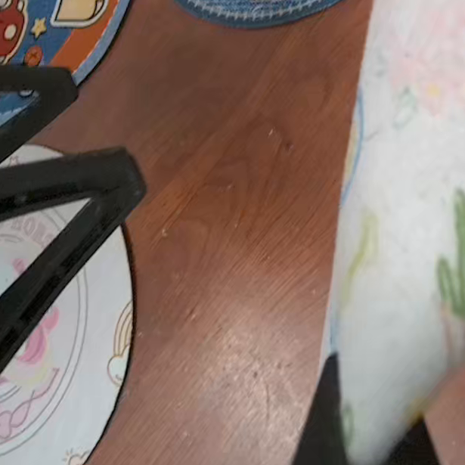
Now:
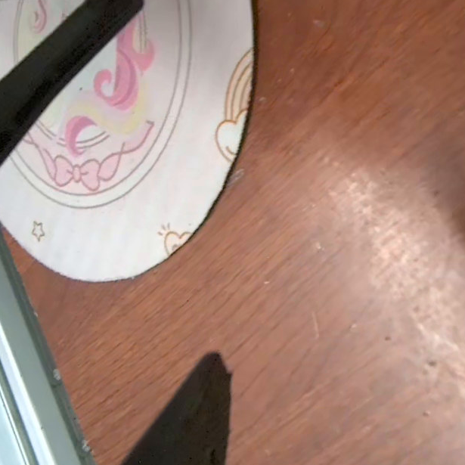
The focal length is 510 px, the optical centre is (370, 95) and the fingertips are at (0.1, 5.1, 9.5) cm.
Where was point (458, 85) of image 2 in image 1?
[262, 300]
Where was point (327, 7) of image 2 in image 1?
[180, 264]
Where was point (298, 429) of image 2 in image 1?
out of view
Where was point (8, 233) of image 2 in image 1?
out of view
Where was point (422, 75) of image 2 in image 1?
[240, 298]
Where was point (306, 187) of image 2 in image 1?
[174, 391]
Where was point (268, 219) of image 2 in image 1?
[149, 423]
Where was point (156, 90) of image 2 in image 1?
[60, 343]
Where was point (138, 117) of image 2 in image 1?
[46, 367]
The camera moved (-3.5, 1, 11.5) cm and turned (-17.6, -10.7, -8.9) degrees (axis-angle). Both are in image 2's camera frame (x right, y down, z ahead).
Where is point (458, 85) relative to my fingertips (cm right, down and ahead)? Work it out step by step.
Same point in image 1: (262, 300)
Lens distortion: small
Corrected for the turn = (262, 300) rotated by (17.6, 10.7, 8.9) degrees = (347, 121)
Disparity in x = 347 - 458 = -111 px
Pixels from centre = 347 - 370 = -23 px
Depth = (focal length × move right - pixels from centre × move ahead) / disparity = (510 × (-3.5) - (-23) × 11.5) / (-111) = (-1785 - (-264.5)) / (-111) = -1520.5 / (-111) = 13.7 cm
Right of the camera = (x - centre x) × depth / focal length = (458 - 370) × 13.7 / 510 = 2.4 cm
Down from the camera = (y - centre y) × depth / focal length = (85 - 95) × 13.7 / 510 = -0.3 cm
From the fingertips = (right, down, depth) - fingertips = (2.4, -0.3, 13.7) - (0.1, 5.1, 9.5) = (2.3, -5.4, 4.2) cm
If I closed now, would that point be between the fingertips? no
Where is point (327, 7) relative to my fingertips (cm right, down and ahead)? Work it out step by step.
Same point in image 1: (180, 264)
Lens distortion: small, but non-square pixels can throw off triangulation
Estimated depth ≈ 15.4 cm
Right of the camera ≈ -1.3 cm
Down from the camera ≈ -2.5 cm
From the fingertips = (right, down, depth) - fingertips = (-1.3, -2.5, 15.4) - (0.1, 5.1, 9.5) = (-1.4, -7.6, 5.9) cm
If I closed now, would that point be between the fingertips? no
